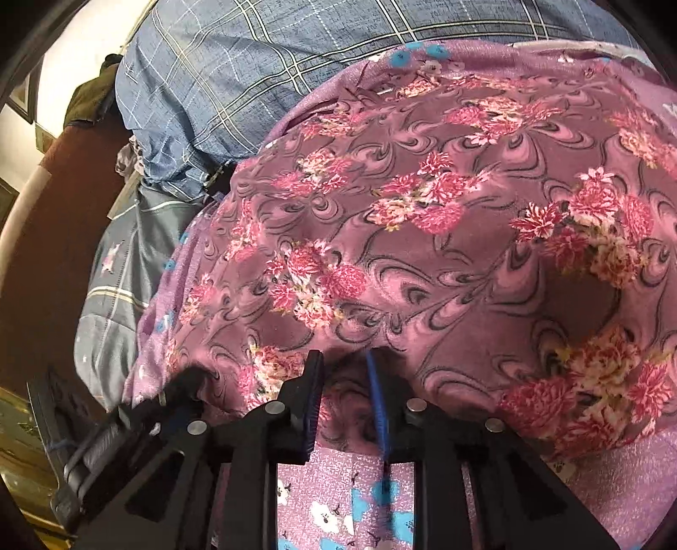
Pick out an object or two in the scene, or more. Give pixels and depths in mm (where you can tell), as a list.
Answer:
- floral garment (423,220): 128 mm
- blue plaid pillow (220,76)

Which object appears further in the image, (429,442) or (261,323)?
(261,323)

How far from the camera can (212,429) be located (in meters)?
0.069

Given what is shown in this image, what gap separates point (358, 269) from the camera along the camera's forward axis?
135 mm

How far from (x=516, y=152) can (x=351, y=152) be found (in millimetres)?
130

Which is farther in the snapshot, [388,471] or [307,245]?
[307,245]

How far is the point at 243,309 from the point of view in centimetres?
16.0

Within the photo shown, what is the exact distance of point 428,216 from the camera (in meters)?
0.127

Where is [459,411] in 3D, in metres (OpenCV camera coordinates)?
(0.046, 0.048, 0.086)

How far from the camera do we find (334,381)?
11.8 centimetres

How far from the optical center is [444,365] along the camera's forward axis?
3.75 inches

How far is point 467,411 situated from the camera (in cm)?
8.5

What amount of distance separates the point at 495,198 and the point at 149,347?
43.4 cm

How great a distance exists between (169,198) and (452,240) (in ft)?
1.692

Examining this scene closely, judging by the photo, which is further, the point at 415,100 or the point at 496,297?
the point at 415,100

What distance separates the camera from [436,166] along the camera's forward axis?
13.8 cm

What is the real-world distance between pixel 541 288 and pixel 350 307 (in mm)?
92

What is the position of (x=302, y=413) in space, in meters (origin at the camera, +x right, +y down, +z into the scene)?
(-0.014, 0.042, 0.080)
